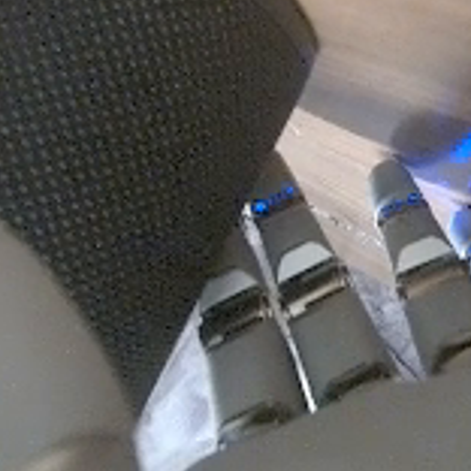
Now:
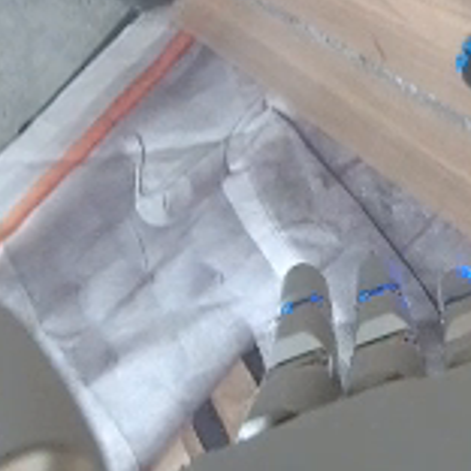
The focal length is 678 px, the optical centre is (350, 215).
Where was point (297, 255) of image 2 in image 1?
hidden
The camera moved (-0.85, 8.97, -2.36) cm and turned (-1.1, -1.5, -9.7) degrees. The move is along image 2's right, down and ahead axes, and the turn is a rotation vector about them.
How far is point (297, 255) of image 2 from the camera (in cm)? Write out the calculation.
Match in image 1: hidden, so can't triangulate
Depth ≈ 74.1 cm
